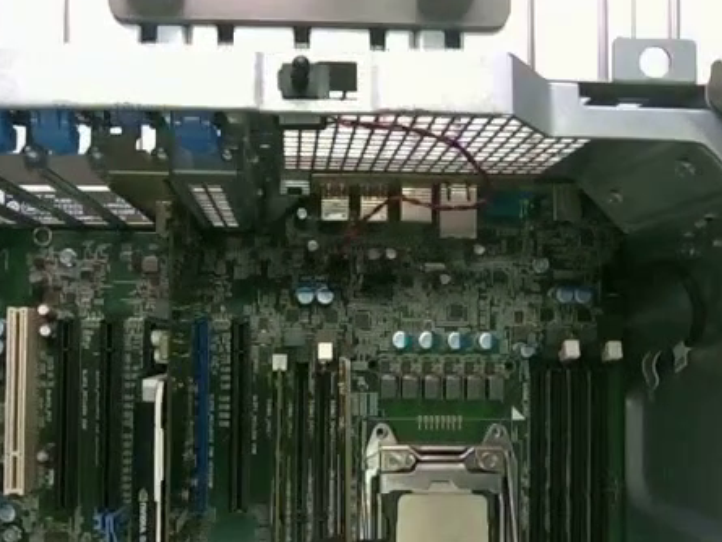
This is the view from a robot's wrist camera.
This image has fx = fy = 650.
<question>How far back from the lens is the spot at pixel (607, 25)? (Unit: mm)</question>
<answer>362mm</answer>
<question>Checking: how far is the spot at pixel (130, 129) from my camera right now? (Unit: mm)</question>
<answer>199mm</answer>
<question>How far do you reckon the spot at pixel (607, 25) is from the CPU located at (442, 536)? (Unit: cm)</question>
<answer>27.9cm</answer>
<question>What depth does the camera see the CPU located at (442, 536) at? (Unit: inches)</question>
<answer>11.7in</answer>
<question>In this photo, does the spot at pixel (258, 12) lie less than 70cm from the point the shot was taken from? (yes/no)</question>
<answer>yes</answer>
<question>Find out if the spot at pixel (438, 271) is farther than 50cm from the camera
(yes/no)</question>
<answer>no</answer>
